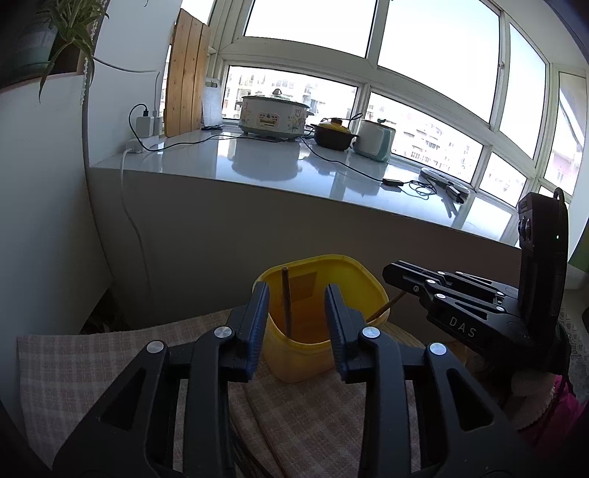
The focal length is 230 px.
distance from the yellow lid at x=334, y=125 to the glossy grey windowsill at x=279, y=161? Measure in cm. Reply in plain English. The distance of the yellow lid at x=334, y=125 from the glossy grey windowsill at x=279, y=161 is about 42.1 cm.
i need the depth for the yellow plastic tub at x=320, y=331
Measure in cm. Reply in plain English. The camera sees the yellow plastic tub at x=320, y=331 at a depth of 33.5 cm.
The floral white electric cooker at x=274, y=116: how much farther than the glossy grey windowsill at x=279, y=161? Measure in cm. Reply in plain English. Along the depth axis, the floral white electric cooker at x=274, y=116 lies beyond the glossy grey windowsill at x=279, y=161 by 18.8 cm.
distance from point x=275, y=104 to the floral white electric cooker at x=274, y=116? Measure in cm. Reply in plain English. The straight-line distance between point x=275, y=104 and the floral white electric cooker at x=274, y=116 is 4.0 cm.
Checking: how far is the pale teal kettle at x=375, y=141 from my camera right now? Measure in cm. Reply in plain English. The range from the camera to the pale teal kettle at x=375, y=141 is 77.1 cm.
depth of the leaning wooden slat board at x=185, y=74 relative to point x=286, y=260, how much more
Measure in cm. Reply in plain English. The depth gap between point x=286, y=260 and the farther leaning wooden slat board at x=185, y=74 is 13.6 cm.
